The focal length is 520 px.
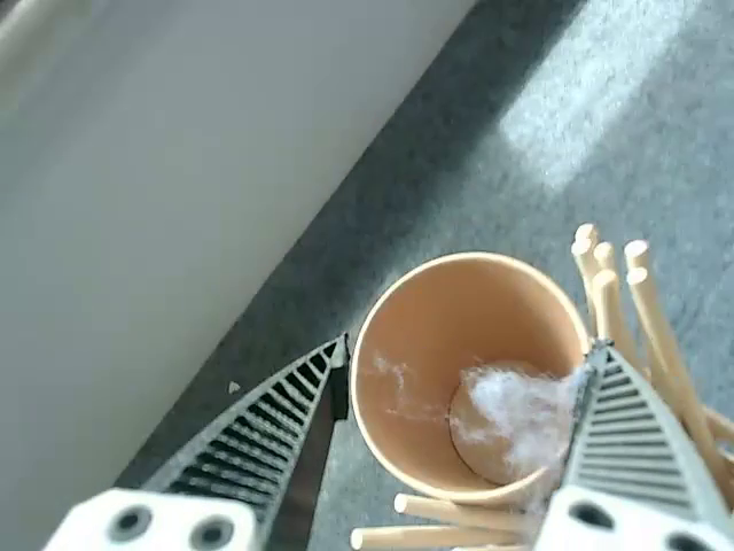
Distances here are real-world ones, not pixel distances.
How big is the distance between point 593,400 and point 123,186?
1.074ft

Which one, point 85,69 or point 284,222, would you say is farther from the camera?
point 284,222

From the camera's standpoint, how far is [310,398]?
11.4cm

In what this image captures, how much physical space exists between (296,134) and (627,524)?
15.52 inches

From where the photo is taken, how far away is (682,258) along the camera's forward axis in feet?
1.118

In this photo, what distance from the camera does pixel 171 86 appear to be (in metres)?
0.337

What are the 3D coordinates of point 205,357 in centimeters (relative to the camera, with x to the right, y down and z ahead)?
(-14.2, 7.2, 45.5)

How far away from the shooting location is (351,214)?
486 mm

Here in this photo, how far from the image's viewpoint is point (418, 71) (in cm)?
48.8

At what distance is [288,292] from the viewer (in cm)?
47.4

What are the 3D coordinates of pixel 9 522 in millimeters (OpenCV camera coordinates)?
(-271, 187, 389)

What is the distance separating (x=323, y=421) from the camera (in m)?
0.115

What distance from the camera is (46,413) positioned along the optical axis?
0.373m

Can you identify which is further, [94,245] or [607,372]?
[94,245]

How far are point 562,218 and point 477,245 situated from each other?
6.6 centimetres

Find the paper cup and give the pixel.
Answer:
(436, 333)

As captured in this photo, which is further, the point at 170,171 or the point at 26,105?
the point at 170,171
